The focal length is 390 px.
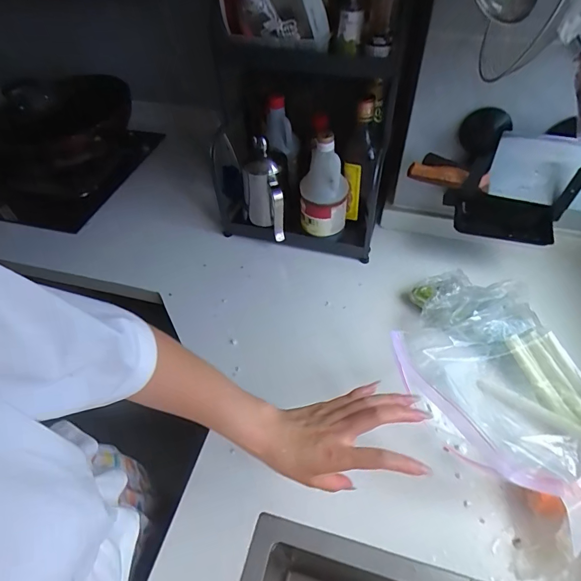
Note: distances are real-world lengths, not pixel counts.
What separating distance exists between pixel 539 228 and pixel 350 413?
486 millimetres

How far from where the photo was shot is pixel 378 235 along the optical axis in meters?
0.815

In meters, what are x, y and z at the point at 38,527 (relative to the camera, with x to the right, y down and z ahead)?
(-0.167, 0.158, 0.261)

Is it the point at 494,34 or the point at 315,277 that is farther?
the point at 315,277

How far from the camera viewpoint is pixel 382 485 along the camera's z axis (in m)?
0.518

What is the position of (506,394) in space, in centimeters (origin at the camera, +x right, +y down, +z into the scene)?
(31.6, 15.1, 57.4)

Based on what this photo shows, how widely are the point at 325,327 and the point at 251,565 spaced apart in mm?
354

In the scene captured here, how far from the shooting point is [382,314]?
701 mm

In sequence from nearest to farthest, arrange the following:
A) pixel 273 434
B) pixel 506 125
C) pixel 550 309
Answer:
pixel 273 434
pixel 506 125
pixel 550 309

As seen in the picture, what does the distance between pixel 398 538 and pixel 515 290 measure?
0.402 meters

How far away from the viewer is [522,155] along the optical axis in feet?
1.980

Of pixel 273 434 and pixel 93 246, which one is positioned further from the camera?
pixel 93 246

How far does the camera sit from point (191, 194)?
0.902 m

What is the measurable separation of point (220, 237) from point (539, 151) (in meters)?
0.579

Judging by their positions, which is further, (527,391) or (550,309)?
(550,309)

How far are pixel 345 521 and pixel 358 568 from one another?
5.0 cm

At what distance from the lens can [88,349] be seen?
31.8cm

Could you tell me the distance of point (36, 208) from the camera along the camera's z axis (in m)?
0.933

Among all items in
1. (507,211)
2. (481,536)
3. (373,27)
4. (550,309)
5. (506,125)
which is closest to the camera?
(481,536)

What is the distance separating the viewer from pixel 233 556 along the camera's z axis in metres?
0.473

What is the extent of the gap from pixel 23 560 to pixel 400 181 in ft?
2.442

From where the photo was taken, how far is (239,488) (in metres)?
0.519

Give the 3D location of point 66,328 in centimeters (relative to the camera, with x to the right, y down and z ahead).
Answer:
(-17.3, 3.0, 30.4)
